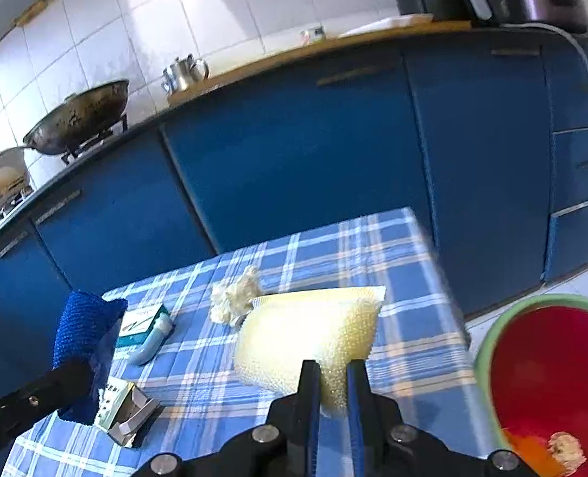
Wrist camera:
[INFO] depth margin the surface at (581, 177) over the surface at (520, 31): 7.0 inches
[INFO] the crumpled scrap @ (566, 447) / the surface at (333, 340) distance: 17.4 inches
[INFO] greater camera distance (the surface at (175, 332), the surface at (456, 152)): the surface at (456, 152)
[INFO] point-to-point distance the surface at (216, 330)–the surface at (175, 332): 2.5 inches
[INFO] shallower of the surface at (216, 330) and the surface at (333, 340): the surface at (333, 340)
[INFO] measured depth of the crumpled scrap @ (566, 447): 10.6 inches
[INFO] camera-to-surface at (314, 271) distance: 14.6 inches
